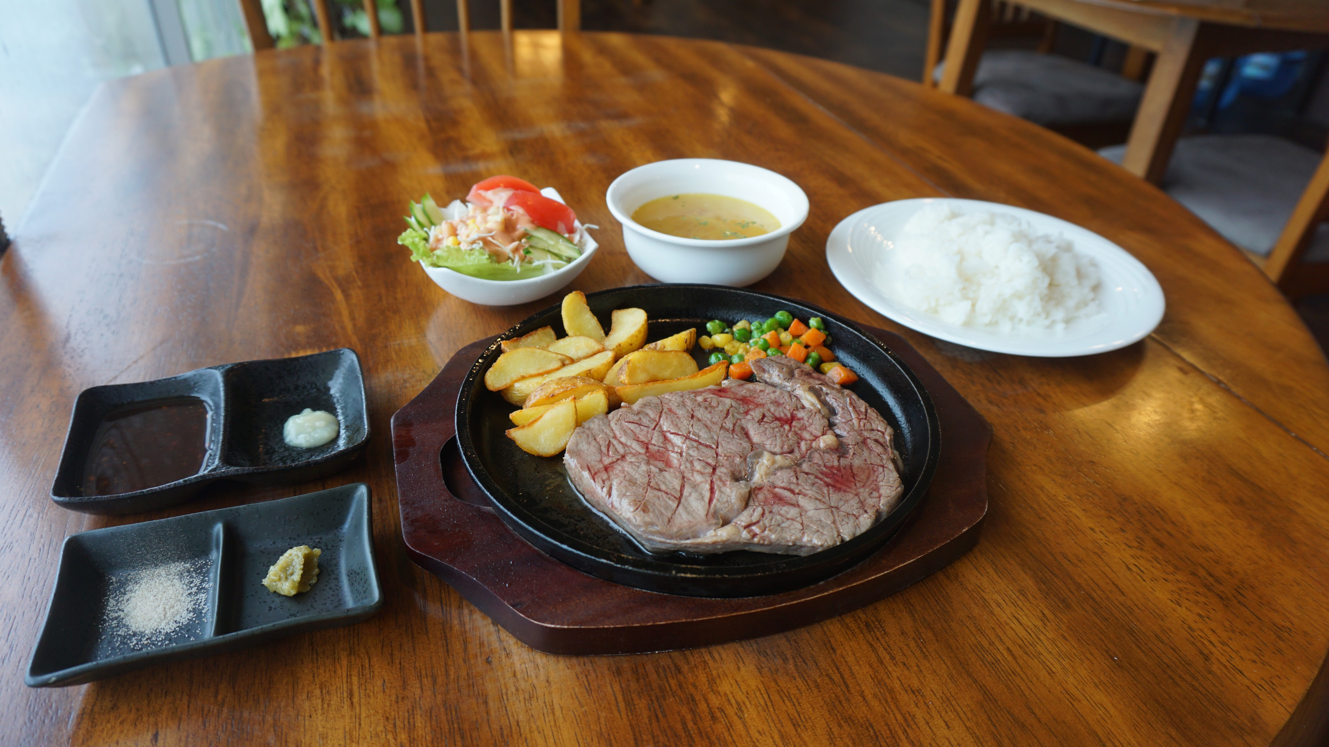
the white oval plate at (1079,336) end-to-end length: 22 centimeters
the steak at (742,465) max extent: 16 centimeters
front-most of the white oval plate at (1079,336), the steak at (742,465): the steak
